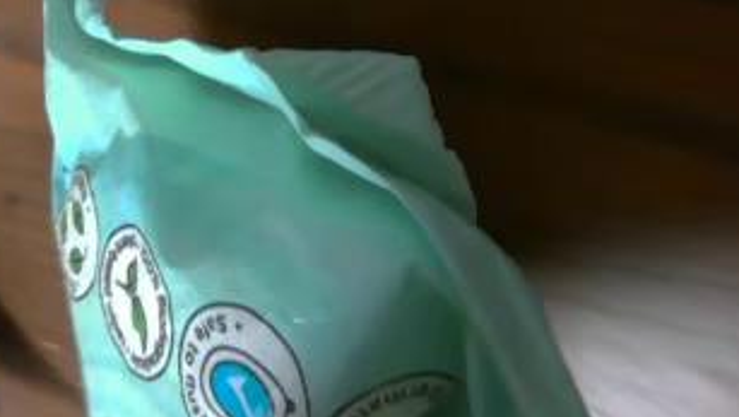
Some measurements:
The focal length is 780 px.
green packet visible: yes
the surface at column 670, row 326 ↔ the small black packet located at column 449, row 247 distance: not found
